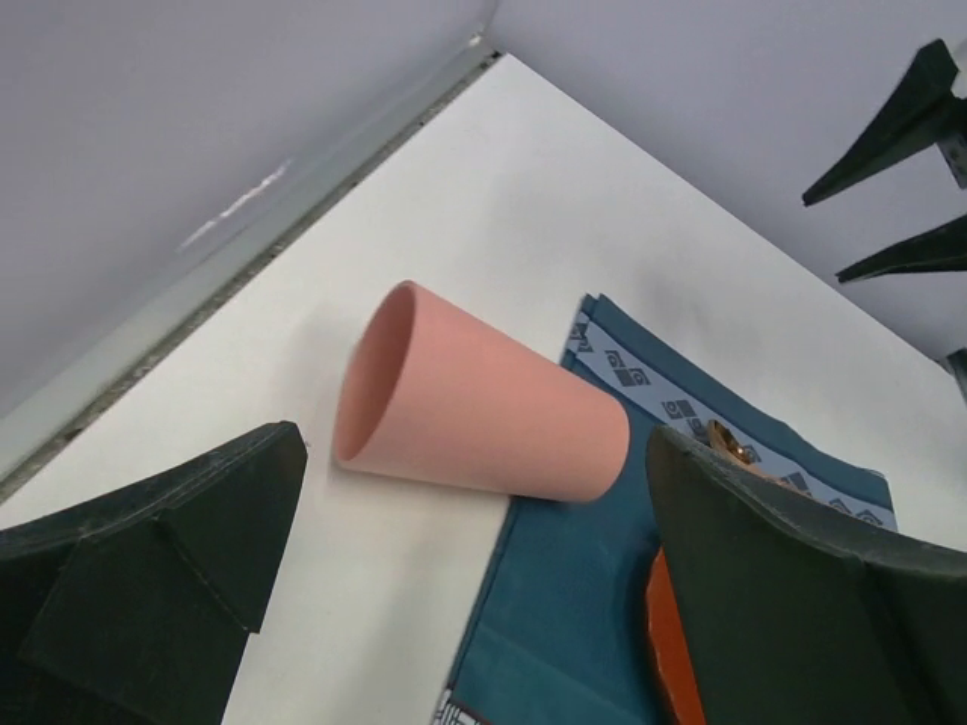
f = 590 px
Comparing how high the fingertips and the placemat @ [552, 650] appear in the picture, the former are higher.
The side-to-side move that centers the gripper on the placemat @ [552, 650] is 1.3 inches right.
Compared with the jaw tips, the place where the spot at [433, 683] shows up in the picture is lower.
